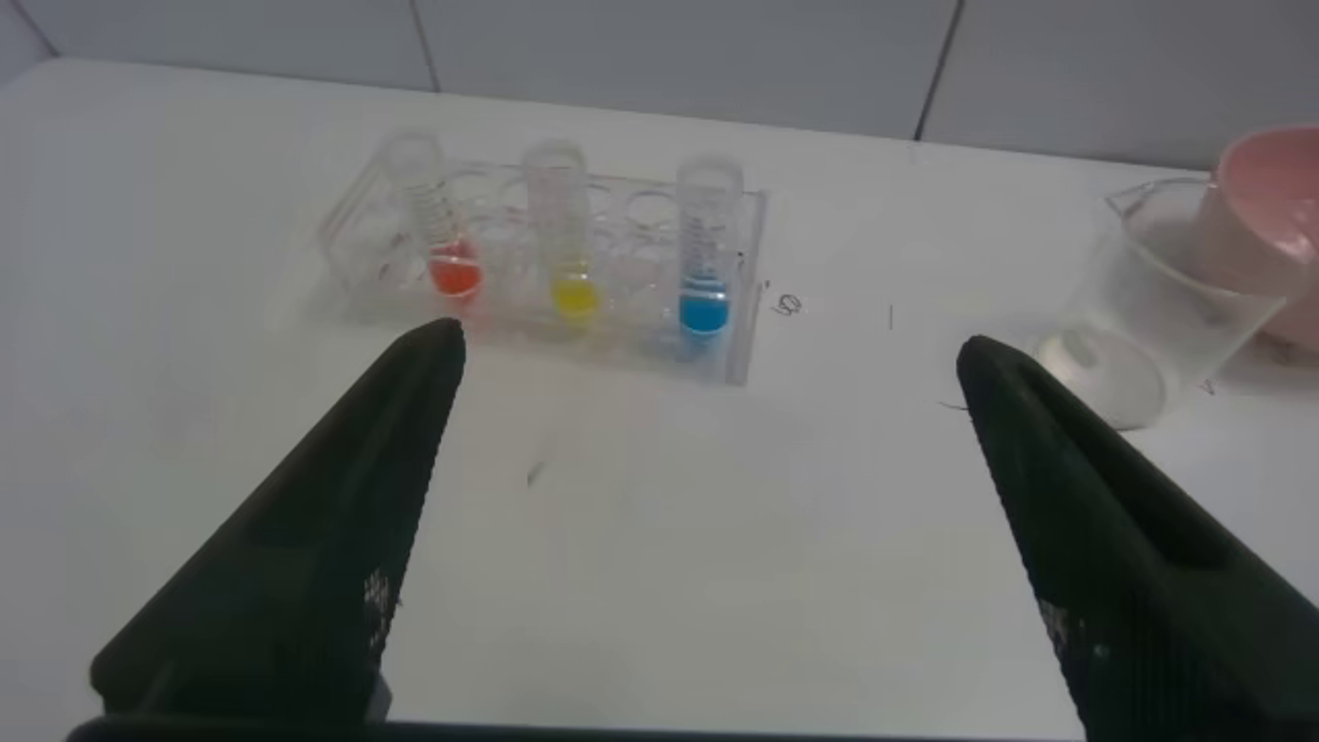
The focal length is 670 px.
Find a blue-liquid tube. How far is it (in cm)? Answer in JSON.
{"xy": [697, 233], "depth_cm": 31.3}
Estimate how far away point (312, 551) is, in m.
0.074
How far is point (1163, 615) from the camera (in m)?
0.071
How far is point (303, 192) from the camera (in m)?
0.508
